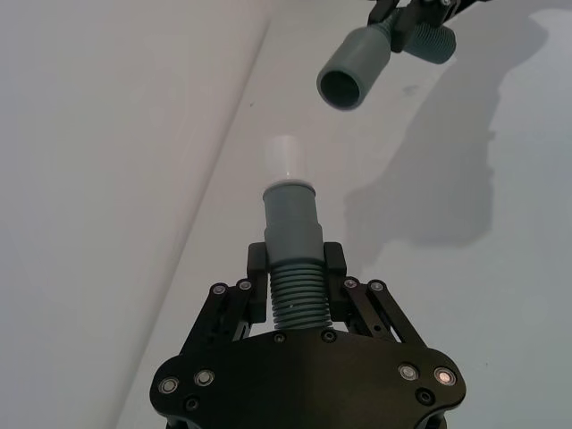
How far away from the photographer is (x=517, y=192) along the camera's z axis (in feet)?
0.905

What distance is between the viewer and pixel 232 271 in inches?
13.72

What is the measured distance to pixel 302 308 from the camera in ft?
0.451

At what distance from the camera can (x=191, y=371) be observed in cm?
9.8

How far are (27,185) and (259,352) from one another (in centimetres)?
33.1

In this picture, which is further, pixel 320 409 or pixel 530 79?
pixel 530 79

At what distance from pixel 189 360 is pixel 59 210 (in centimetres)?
32.2

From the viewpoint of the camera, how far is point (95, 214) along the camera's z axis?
0.382 meters

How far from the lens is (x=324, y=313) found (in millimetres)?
139

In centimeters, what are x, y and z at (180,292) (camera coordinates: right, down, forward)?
(-10.9, 7.9, 36.3)

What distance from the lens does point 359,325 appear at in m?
0.128

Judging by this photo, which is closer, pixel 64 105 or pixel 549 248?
pixel 549 248

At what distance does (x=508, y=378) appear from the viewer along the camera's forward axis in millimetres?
196

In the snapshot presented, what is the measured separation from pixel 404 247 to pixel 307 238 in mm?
158

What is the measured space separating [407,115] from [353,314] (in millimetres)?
330

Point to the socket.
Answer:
(349,75)

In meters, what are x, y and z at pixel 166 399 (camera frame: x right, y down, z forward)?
(-0.030, 0.047, 0.089)

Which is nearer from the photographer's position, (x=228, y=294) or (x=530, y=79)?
(x=228, y=294)
